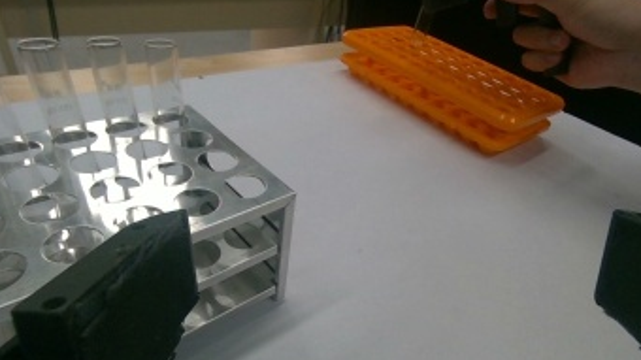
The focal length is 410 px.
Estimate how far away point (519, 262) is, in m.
0.293
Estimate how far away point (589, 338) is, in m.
0.249
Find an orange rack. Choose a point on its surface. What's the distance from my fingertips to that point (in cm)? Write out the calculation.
Where the fingertips would meet: at (389, 240), depth ≈ 11.2 cm
Orange rack: at (487, 106), depth ≈ 39.2 cm
Forward = object depth - fingertip depth = 39.2 - 11.2 = 28.0 cm
Right of the fingertips ≈ 12.1 cm
Down from the fingertips ≈ -11.2 cm
Distance = sqrt(forward^2 + right^2 + down^2) = sqrt(28.0^2 + 12.1^2 + (-11.2)^2) = 32.5 cm
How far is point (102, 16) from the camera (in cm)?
132.0
